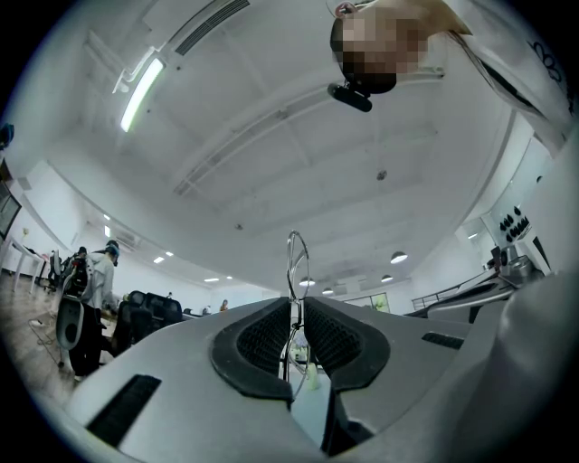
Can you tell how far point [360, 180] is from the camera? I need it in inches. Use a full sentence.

The depth of point [360, 180] is 102.0 in.

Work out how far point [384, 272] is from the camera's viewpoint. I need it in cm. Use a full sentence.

Seen from the camera, point [384, 272] lies at a depth of 553.4 cm.

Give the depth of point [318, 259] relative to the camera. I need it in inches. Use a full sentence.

Point [318, 259] is at a depth of 202.8 in.

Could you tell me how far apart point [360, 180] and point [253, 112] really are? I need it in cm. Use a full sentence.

Going straight from point [360, 180] to point [253, 112] covers 231.7 cm.

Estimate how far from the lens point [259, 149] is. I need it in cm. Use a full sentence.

Point [259, 149] lies at roughly 209.0 cm from the camera.

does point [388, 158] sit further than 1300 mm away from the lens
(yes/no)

Yes

